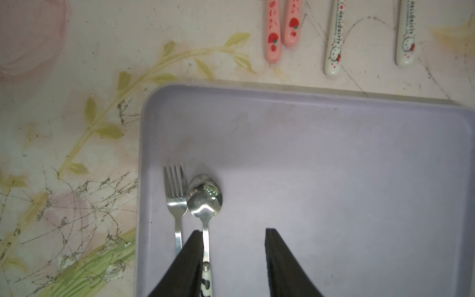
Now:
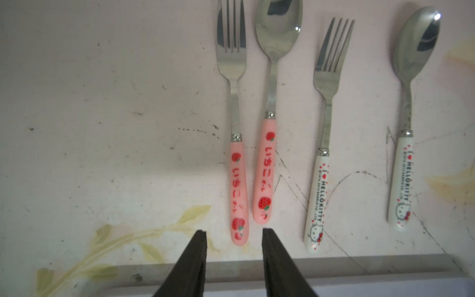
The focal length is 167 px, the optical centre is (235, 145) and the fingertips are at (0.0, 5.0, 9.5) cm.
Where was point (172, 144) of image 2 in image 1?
out of view
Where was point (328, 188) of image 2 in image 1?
[344, 28]
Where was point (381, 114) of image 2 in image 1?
out of view
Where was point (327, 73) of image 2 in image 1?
out of view
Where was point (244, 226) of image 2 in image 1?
[277, 40]
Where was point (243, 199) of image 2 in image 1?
[278, 17]
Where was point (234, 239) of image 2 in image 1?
[270, 53]
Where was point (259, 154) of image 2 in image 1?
out of view
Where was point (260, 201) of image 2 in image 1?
[290, 21]
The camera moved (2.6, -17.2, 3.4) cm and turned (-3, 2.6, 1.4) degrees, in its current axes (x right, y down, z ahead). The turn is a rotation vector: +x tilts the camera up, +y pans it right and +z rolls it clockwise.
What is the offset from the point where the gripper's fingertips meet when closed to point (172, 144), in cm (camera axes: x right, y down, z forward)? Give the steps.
In image 1: out of view, so can't triangulate
Depth ~ 13.5 cm
Right of the camera = (x - centre x) * depth / focal length = (172 - 235) * 13.5 / 167 = -5.1 cm
Down from the camera = (y - centre y) * depth / focal length = (144 - 145) * 13.5 / 167 = -0.1 cm
From the fingertips = (right, down, depth) - fingertips = (-5.1, -0.1, 13.5) - (0.0, 5.0, 9.5) = (-5.1, -5.1, 4.0) cm
If I closed now, would that point be between the fingertips? no
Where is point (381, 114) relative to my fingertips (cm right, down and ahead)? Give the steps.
In image 1: out of view, so can't triangulate
Depth ~ 15.1 cm
Right of the camera ~ 13.3 cm
Down from the camera ~ -2.6 cm
From the fingertips = (right, down, depth) - fingertips = (13.3, -2.6, 15.1) - (0.0, 5.0, 9.5) = (13.3, -7.6, 5.6) cm
If I closed now, would that point be between the fingertips? no
